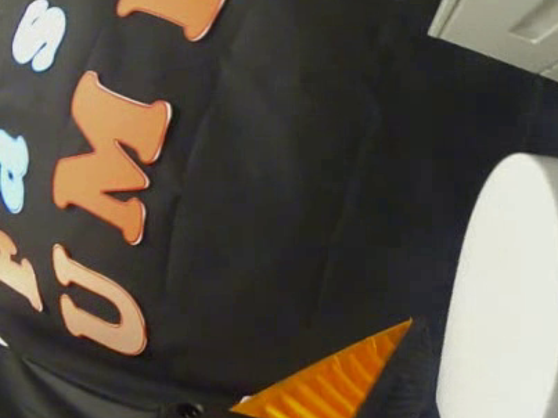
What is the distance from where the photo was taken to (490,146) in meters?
1.04

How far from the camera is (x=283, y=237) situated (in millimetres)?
1185

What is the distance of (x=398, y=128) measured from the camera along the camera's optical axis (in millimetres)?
1074

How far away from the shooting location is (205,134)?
1.17 meters

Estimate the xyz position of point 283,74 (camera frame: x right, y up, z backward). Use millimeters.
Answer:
(-7, 370, -1102)

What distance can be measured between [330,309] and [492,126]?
0.71 metres

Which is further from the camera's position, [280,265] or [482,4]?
[280,265]

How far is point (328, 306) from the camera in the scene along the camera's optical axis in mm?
1211

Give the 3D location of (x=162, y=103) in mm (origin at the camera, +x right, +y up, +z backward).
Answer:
(-338, 289, -1181)

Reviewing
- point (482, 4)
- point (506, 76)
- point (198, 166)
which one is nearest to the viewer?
point (482, 4)

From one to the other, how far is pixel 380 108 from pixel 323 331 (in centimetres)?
69.6

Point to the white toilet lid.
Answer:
[521,334]

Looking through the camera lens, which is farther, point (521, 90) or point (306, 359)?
point (306, 359)

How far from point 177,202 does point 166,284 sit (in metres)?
0.27

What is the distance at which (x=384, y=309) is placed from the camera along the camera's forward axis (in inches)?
46.94

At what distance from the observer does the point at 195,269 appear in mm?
1253

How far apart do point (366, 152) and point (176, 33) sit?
0.64 meters

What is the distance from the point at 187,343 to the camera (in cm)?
132.4
